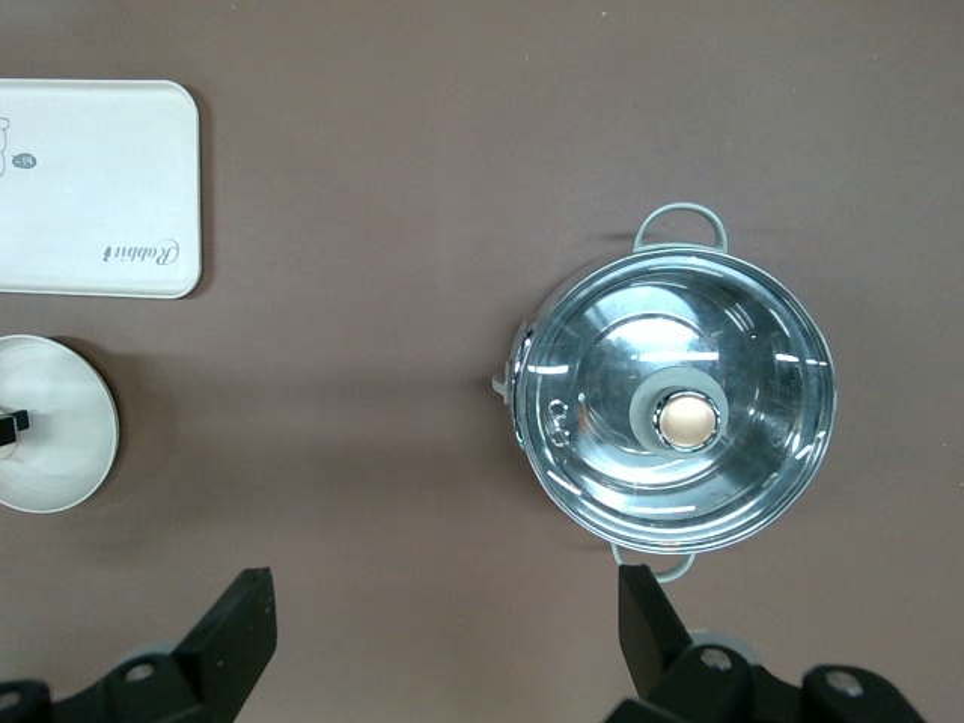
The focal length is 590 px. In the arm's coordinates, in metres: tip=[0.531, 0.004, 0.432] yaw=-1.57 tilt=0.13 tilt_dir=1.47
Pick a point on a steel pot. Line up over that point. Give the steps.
Steel pot: at (678, 399)
Where the gripper would land: (517, 397)
Gap right in the image ≈ 0.115 m
Gap up in the image ≈ 0.008 m
Image right, in the arm's axes = (cos(yaw), sin(yaw)) = (cos(-1.57), sin(-1.57)) = (0.001, -1.000)
Image up, in the arm's axes = (-sin(yaw), cos(yaw)) = (1.000, 0.001)
Move = gap right × image right + gap up × image up = 0.115 × (0.001, -1.000) + 0.008 × (1.000, 0.001) = (0.008, -0.115) m
New position = tip + move = (0.531, 0.004) + (0.008, -0.115) = (0.539, -0.111) m
Distance to move = √(0.008² + (-0.115)²) = 0.115 m
Lined up before moving (within 0.02 m)? 0.115 ≥ 0.02, so no
